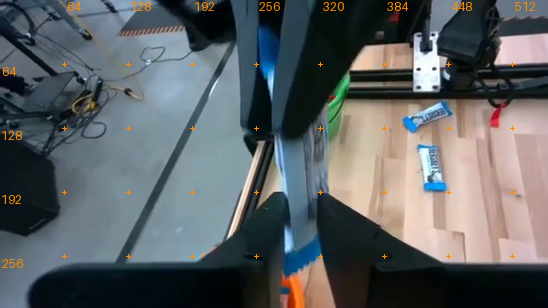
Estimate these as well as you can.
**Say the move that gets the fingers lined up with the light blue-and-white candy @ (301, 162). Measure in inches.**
left 0.1, then up 0.8

